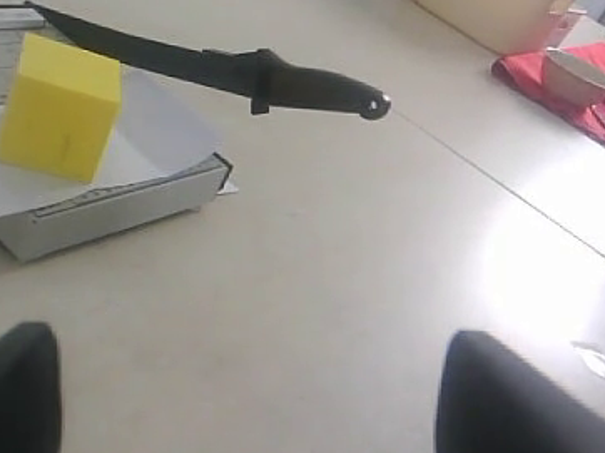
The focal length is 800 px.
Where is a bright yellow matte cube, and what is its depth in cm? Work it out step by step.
Pixel: (62, 107)
Edge pixels: (44, 172), (79, 49)
Size in the image = √((79 - 44)² + (172 - 49)²) = 128 px
Real size ≈ 8.0 cm
Depth = focal length × real size / size in the image = 800 × 8.0 / 128 = 50.0 cm
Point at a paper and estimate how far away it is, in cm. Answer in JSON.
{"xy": [159, 137], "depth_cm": 57.8}
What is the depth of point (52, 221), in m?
0.47
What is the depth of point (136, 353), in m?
0.45
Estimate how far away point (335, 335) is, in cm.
53.9
